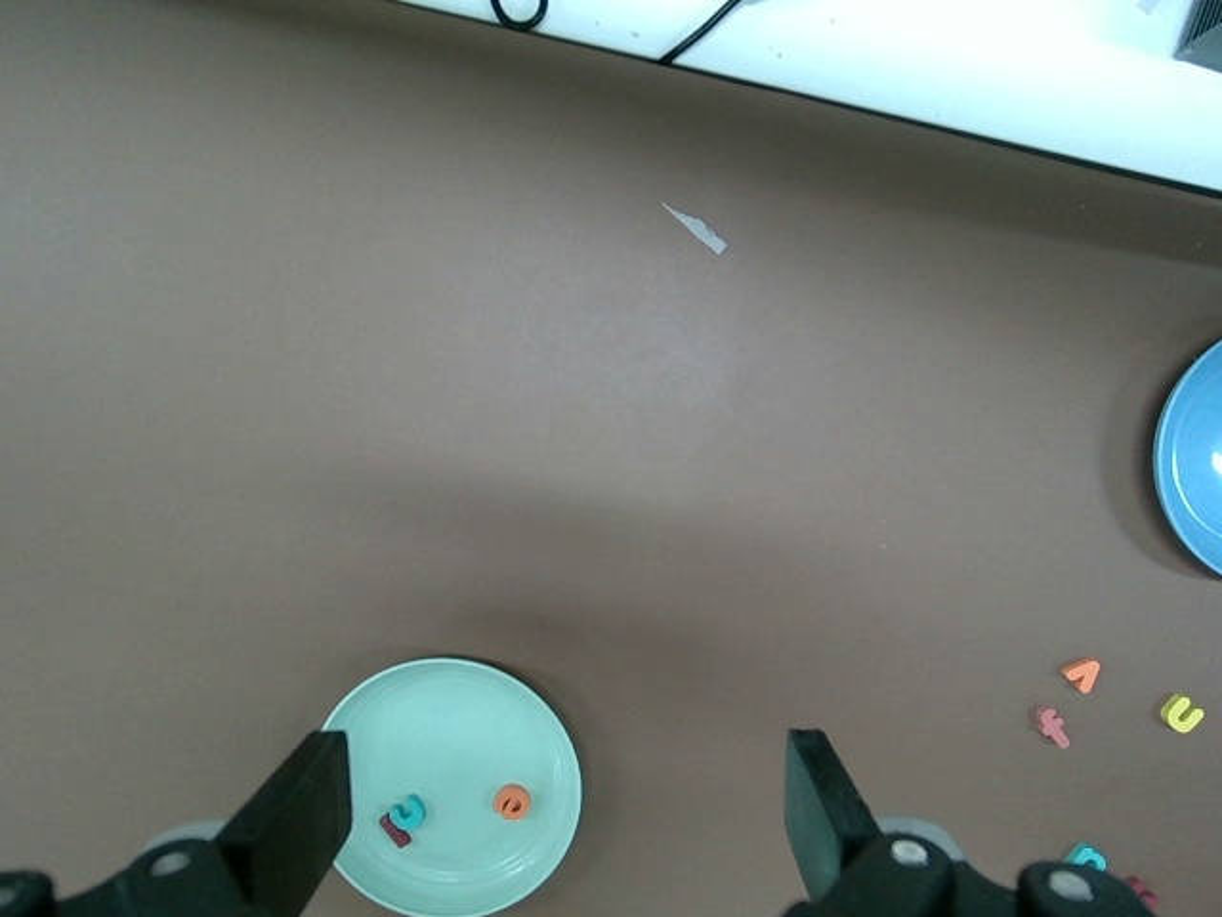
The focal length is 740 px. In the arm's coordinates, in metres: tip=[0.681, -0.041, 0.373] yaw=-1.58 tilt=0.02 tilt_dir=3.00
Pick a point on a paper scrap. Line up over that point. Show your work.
Paper scrap: at (697, 228)
Spot straight below the gripper: (604, 498)
Error right in the image ~ 0.071 m
Error up in the image ~ 0.193 m
Image right, in the arm's axes = (cos(yaw), sin(yaw)) = (cos(-1.58), sin(-1.58)) = (-0.009, -1.000)
Image up, in the arm's axes = (-sin(yaw), cos(yaw)) = (1.000, -0.009)
Move = error right * image right + error up * image up = 0.071 * (-0.009, -1.000) + 0.193 * (1.000, -0.009) = (0.192, -0.073) m
Target = tip + move = (0.681, -0.041) + (0.192, -0.073) = (0.873, -0.114) m
Length of the move = sqrt(0.192**2 + (-0.073)**2) = 0.205 m
Lined up before the move (within 0.02 m)? 0.205 >= 0.02, so no
